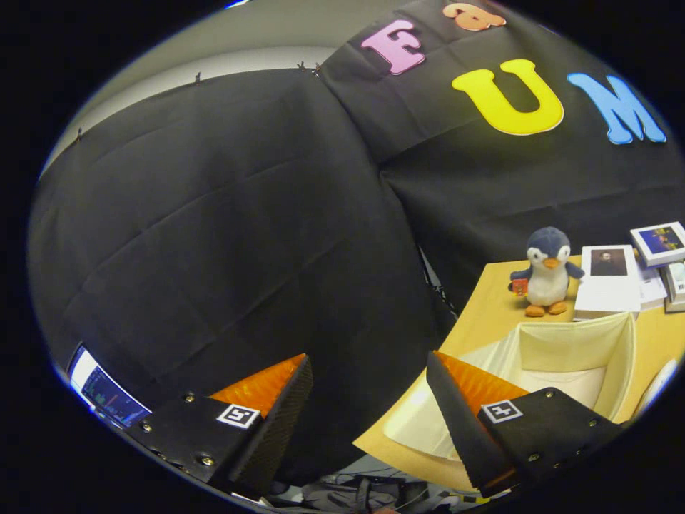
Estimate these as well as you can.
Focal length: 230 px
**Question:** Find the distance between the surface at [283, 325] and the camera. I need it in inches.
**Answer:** 26.1 in, roughly.

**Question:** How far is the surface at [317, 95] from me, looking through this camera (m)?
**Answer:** Its depth is about 0.783 m.

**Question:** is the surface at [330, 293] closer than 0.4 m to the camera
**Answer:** No.

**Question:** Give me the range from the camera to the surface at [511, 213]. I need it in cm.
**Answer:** 66.5 cm, roughly.

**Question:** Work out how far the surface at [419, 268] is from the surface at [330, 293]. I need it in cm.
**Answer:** roughly 45.9 cm

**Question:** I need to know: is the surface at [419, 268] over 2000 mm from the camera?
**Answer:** No.

